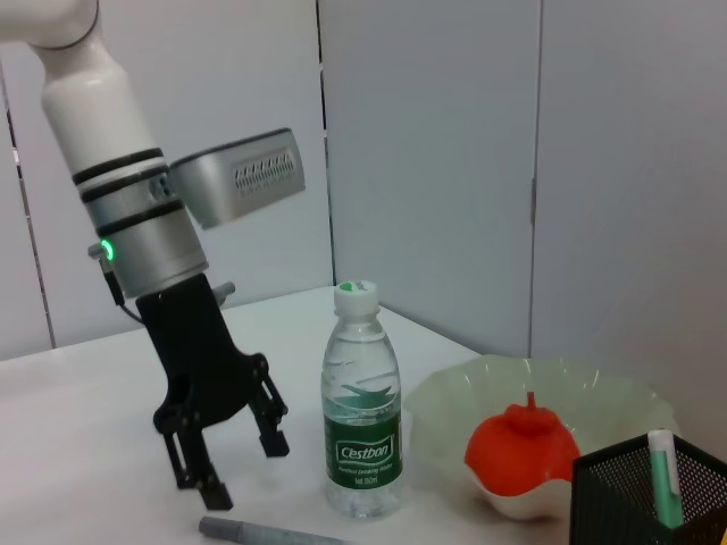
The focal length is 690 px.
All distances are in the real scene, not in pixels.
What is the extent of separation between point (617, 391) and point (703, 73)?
27.0cm

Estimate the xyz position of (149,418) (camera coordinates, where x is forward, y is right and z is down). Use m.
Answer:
(0.692, -0.222, 0.144)

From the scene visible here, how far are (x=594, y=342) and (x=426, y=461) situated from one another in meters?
0.23

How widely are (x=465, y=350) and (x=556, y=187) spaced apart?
23.4 centimetres

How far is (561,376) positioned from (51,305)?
62.9cm

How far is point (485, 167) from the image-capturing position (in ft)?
2.45

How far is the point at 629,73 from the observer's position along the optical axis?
57.9cm

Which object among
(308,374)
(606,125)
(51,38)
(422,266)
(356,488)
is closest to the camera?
(51,38)

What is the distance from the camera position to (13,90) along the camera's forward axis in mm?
795

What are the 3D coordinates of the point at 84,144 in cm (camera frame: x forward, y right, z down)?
(43.0, -17.8, -8.0)

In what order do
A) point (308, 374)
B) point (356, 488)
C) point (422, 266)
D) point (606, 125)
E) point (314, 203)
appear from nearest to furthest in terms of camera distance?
point (356, 488) < point (606, 125) < point (308, 374) < point (422, 266) < point (314, 203)

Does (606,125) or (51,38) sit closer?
(51,38)

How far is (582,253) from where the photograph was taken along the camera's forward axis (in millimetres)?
661

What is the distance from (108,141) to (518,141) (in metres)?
0.41

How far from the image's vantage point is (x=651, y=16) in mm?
554

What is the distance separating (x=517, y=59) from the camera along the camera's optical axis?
68.0 centimetres

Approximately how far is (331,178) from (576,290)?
463mm

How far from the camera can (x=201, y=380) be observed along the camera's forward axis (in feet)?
1.50

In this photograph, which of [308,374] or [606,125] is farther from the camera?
[308,374]

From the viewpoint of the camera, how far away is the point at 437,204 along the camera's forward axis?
2.725 feet

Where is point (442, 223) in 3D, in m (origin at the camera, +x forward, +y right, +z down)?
(0.829, 0.086, -0.062)

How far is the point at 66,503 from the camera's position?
1.845ft

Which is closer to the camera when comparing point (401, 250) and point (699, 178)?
point (699, 178)
